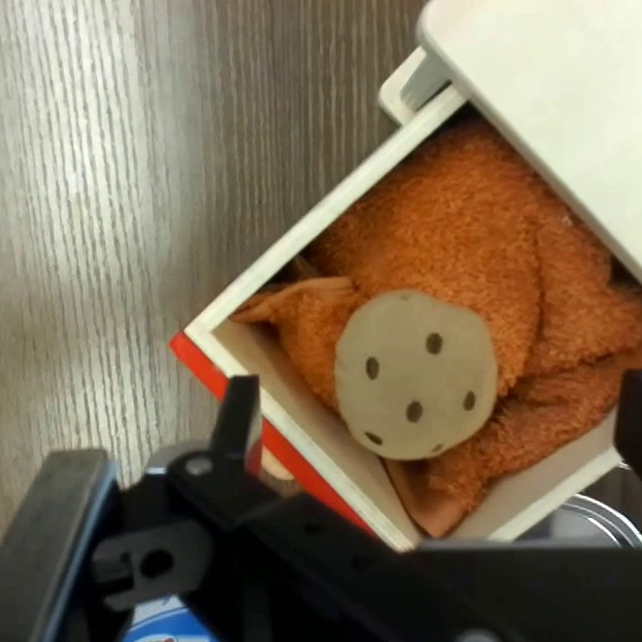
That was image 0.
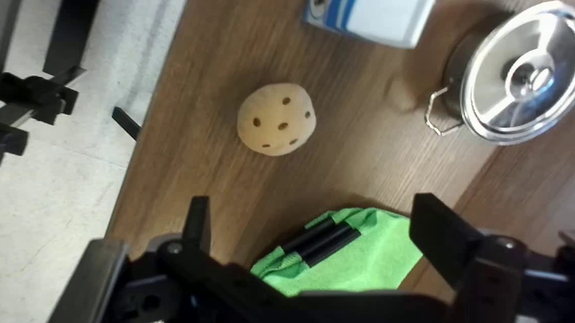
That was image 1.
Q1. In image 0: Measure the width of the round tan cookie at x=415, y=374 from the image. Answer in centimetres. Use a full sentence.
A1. A grasp on the round tan cookie at x=415, y=374 requires a jaw opening of about 5.1 centimetres.

